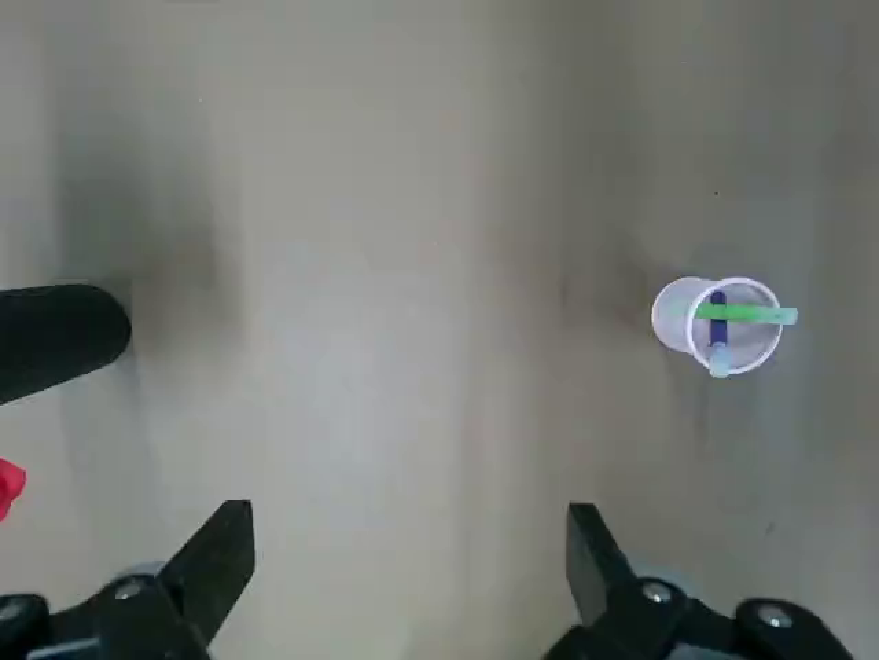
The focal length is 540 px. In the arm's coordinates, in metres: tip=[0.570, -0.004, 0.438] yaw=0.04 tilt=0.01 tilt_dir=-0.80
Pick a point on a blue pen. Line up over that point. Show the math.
Blue pen: at (718, 354)
Where the gripper would land: (437, 329)
Error right in the picture ≈ 0.270 m
Error up in the picture ≈ -0.014 m
Picture right, in the arm's axes = (cos(yaw), sin(yaw)) = (cos(0.04), sin(0.04)) = (0.999, 0.040)
Picture up, in the arm's axes = (-sin(yaw), cos(yaw)) = (-0.040, 0.999)
Move = error right * picture right + error up * picture up = 0.270 * (0.999, 0.040) + (-0.014) * (-0.040, 0.999) = (0.270, -0.003) m
Goal = tip + move = (0.570, -0.004) + (0.270, -0.003) = (0.840, -0.007) m
Length of the move = sqrt(0.270^2 + (-0.003)^2) = 0.270 m
Lined up before the move (within 0.02 m)? 0.270 >= 0.02, so no
